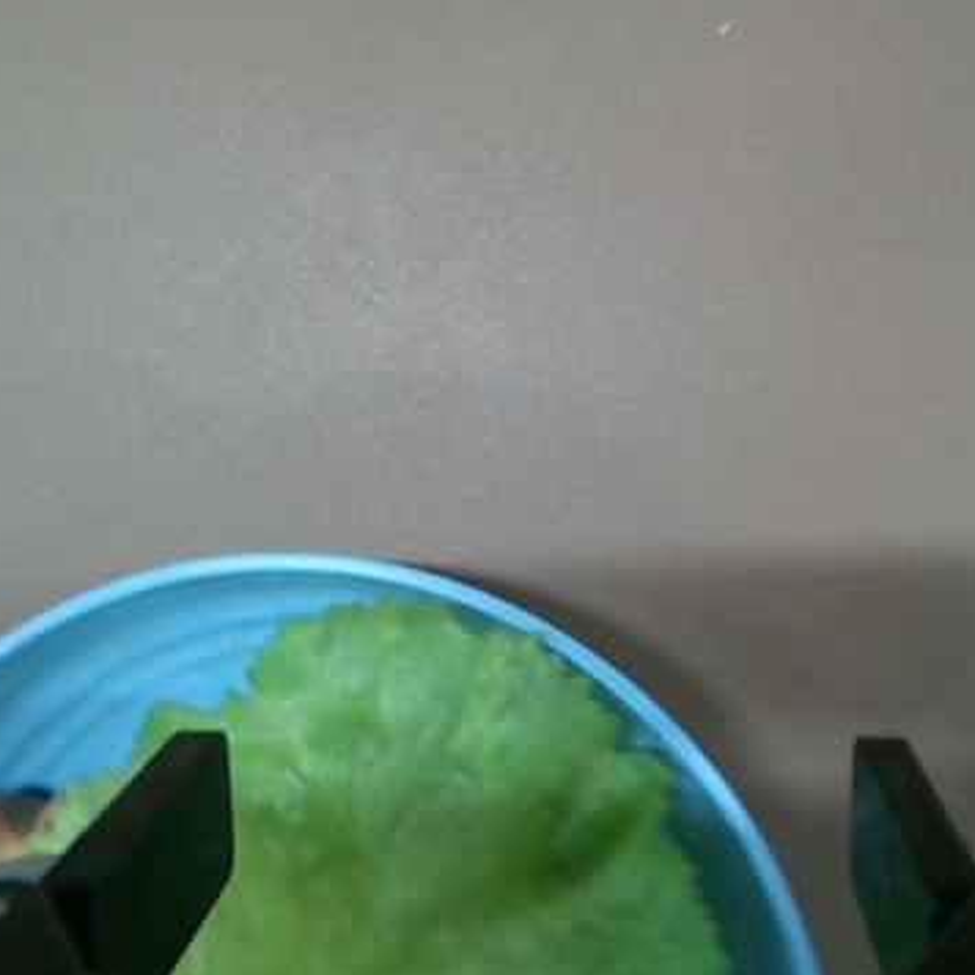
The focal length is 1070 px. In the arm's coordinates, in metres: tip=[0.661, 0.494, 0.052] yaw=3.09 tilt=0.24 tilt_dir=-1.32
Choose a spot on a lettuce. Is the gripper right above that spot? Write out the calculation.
Lettuce: pixel (465, 839)
Spot straight below the gripper: (573, 721)
Offset right in the picture ≈ -0.018 m
Offset up in the picture ≈ -0.019 m
Picture right, in the arm's axes = (cos(yaw), sin(yaw)) = (cos(3.09), sin(3.09)) = (-0.999, 0.052)
Picture up, in the arm's axes = (-sin(yaw), cos(yaw)) = (-0.052, -0.999)
Move = offset right × picture right + offset up × picture up = -0.018 × (-0.999, 0.052) + (-0.019) × (-0.052, -0.999) = (0.019, 0.018) m
New position = tip + move = (0.661, 0.494) + (0.019, 0.018) = (0.680, 0.512) m
Distance to move = √(0.019² + 0.018²) = 0.026 m
Lined up (within 0.02 m)? 0.026 ≥ 0.02, so no
